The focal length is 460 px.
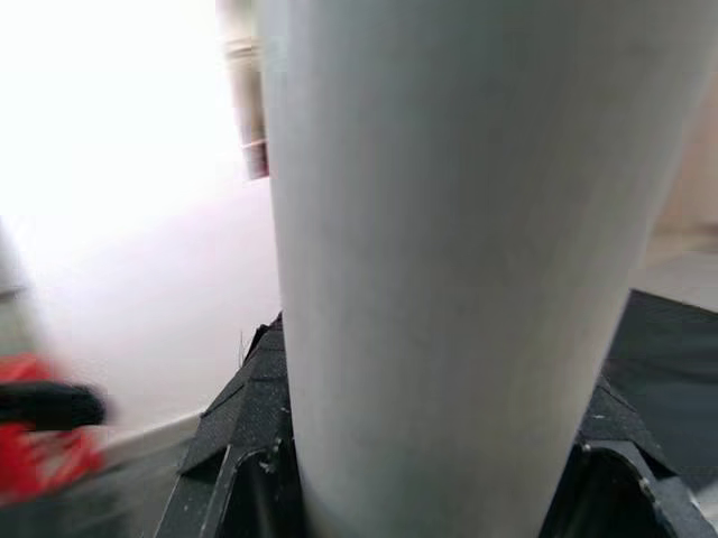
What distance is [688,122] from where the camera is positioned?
0.149 feet

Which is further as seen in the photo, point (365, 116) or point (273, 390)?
point (273, 390)

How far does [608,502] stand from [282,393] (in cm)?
4.7

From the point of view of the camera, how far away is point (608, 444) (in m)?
0.061

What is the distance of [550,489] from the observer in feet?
0.197

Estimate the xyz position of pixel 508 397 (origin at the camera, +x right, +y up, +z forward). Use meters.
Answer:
(0.018, -0.016, 0.054)

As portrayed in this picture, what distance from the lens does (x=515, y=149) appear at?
0.135 ft

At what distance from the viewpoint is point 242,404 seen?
0.216ft

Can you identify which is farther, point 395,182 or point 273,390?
point 273,390

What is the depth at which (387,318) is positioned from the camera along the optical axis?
2.01 inches

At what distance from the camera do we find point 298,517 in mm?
63

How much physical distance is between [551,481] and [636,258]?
0.102ft

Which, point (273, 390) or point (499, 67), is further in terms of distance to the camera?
point (273, 390)

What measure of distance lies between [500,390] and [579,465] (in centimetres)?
2.0

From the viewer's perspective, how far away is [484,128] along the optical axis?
0.135 feet

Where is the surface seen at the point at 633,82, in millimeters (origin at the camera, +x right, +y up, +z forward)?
(25, 16, 41)

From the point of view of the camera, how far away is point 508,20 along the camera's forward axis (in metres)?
0.039

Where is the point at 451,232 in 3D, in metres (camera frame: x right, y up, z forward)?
(0.009, 0.003, 0.045)
